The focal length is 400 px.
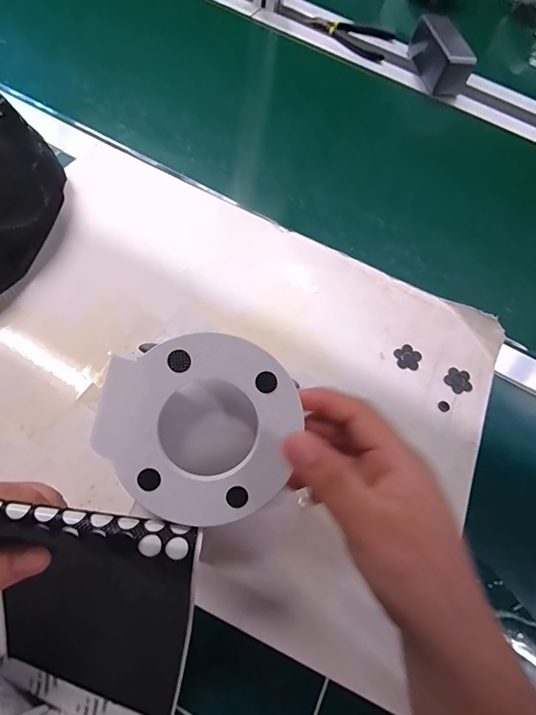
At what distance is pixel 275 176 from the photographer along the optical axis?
92.2 centimetres

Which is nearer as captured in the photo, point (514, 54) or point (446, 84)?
point (446, 84)

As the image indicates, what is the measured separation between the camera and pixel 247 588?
0.911 feet

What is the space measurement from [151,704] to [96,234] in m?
0.383

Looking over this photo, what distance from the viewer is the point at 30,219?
1.201ft

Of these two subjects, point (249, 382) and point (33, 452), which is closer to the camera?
point (249, 382)

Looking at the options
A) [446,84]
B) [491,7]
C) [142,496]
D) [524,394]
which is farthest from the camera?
[491,7]

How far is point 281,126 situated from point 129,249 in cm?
62.6

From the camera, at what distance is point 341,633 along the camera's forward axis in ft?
0.880

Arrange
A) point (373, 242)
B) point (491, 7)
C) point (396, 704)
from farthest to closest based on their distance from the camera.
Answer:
point (491, 7) → point (373, 242) → point (396, 704)

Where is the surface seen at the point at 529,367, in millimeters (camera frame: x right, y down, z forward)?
(267, 10, 403)

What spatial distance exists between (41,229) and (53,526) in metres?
0.294

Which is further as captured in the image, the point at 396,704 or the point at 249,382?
the point at 396,704

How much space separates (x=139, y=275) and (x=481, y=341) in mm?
347

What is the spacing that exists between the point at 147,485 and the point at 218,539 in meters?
0.125

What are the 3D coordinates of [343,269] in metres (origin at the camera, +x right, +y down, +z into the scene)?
(0.079, -0.093, 0.418)

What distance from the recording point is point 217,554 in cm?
28.3

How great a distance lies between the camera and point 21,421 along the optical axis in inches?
11.84

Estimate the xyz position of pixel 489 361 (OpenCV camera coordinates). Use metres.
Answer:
(0.220, 0.004, 0.392)

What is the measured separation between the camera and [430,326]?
0.402m

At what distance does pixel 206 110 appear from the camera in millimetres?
911

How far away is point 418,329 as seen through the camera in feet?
1.310
